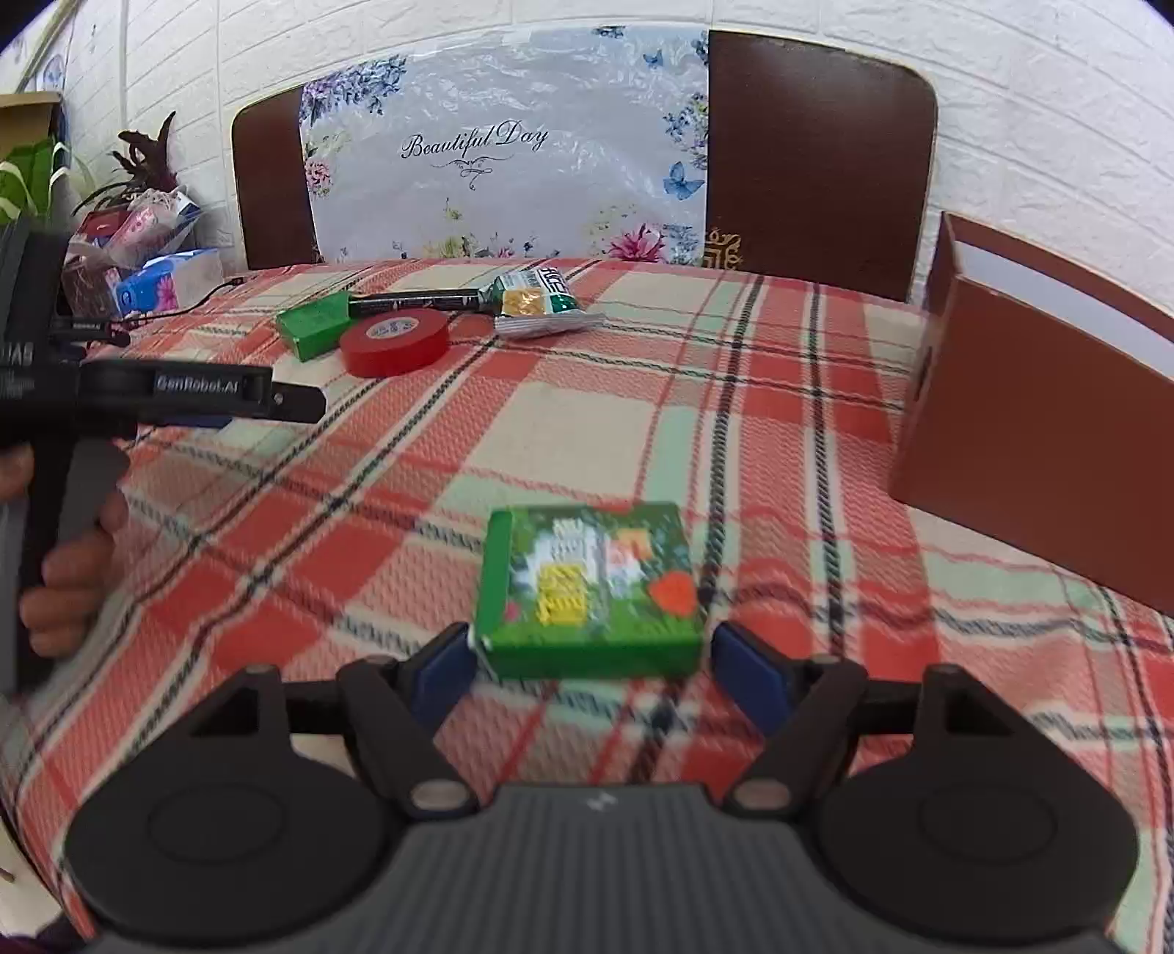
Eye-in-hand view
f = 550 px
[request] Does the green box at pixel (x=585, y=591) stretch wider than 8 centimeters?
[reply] No.
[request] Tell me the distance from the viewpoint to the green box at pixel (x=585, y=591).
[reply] 13.3 centimeters.
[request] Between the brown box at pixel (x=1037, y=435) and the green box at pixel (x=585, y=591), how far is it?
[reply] 17.4 centimeters.
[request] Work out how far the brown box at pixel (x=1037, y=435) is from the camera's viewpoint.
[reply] 15.2 centimeters.
